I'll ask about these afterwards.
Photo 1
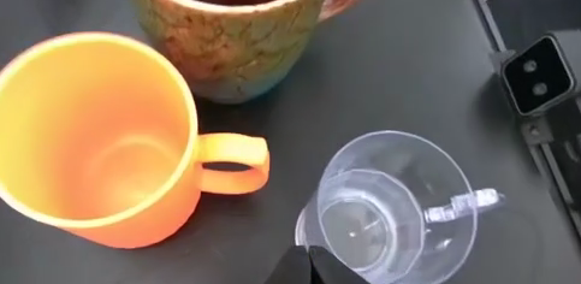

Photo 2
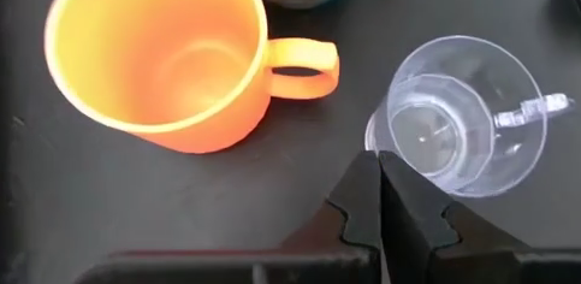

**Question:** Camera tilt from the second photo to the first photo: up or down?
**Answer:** up

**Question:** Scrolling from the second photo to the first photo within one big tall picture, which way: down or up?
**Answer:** up

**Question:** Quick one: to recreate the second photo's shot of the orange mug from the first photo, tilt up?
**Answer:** no

